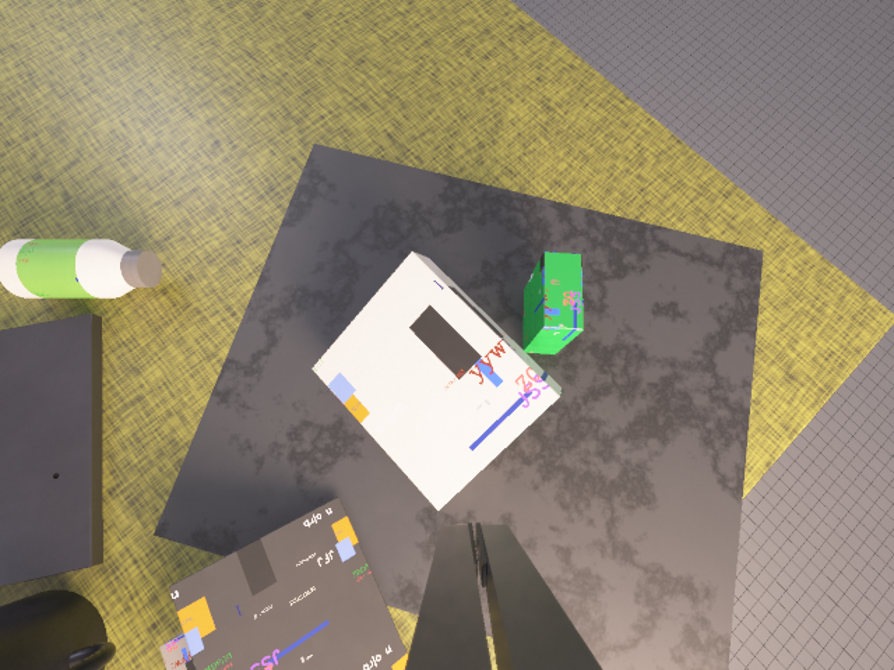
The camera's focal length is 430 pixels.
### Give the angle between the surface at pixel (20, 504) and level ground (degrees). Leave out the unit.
0

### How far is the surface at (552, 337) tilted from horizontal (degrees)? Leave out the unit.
90

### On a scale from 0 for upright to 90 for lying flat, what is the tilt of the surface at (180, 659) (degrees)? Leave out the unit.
90

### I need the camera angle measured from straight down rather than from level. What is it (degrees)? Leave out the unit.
15

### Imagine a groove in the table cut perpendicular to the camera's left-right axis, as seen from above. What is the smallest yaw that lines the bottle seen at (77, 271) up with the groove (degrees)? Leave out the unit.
88

